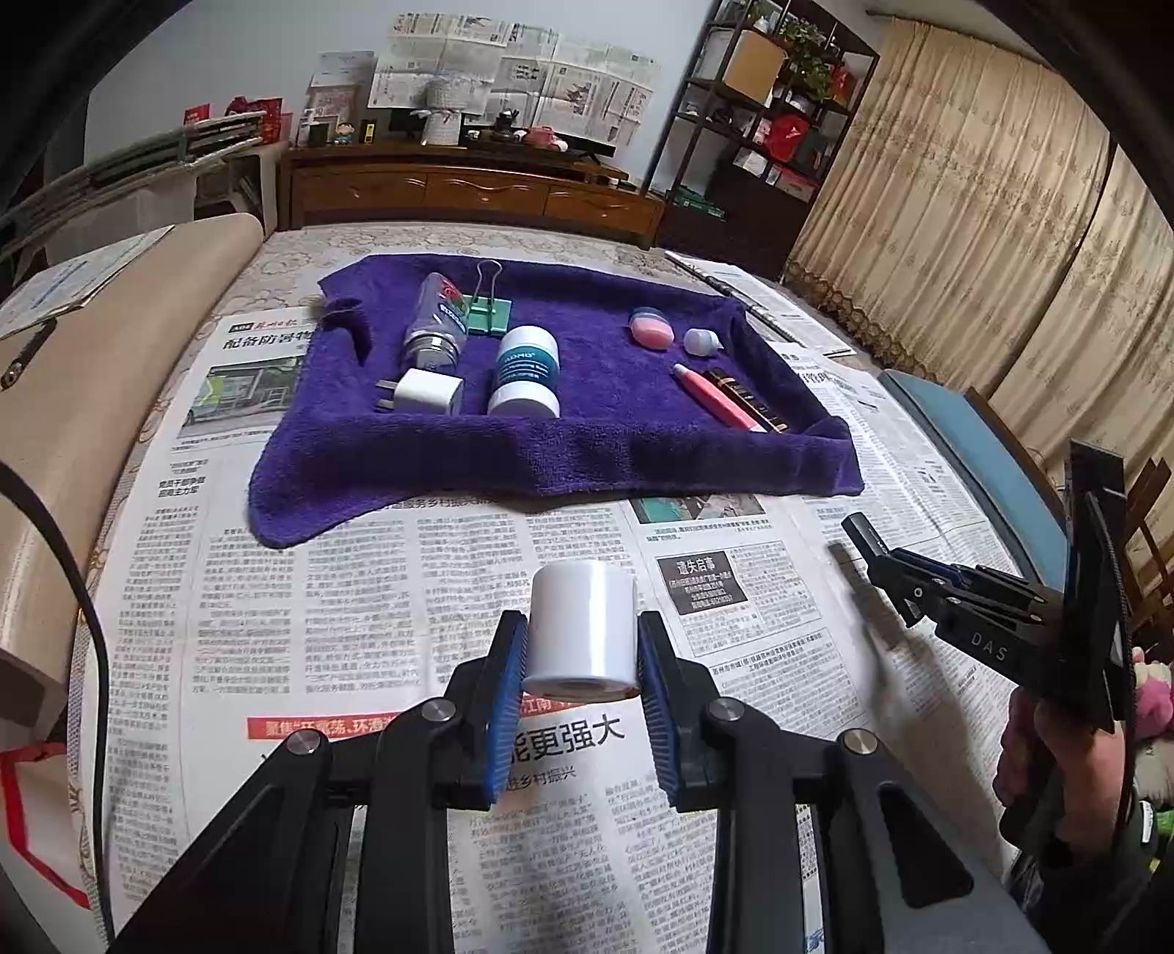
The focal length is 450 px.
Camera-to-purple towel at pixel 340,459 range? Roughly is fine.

It's 0.17 m away.

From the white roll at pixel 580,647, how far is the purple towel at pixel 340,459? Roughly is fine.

Roughly 0.13 m in a straight line.

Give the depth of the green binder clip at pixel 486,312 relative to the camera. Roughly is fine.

Roughly 0.29 m from the viewpoint.

